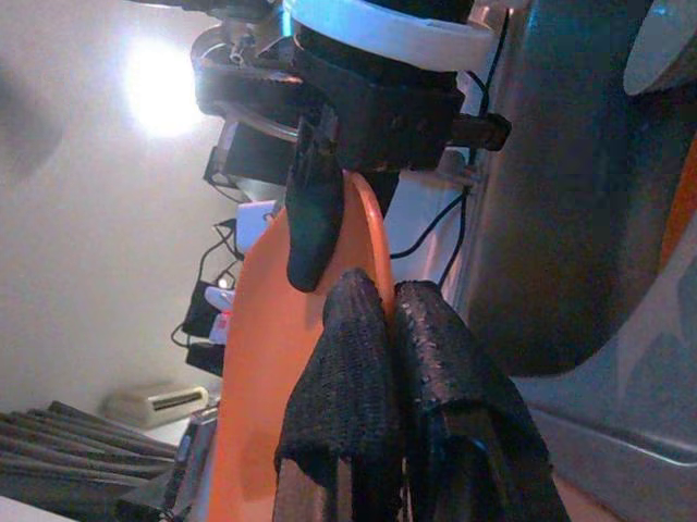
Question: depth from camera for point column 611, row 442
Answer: 13.0 cm

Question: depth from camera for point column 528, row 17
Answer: 51.0 cm

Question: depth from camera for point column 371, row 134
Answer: 13.5 cm

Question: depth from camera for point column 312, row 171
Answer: 17.0 cm

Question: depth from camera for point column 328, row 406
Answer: 6.2 cm

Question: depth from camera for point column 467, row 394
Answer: 6.1 cm

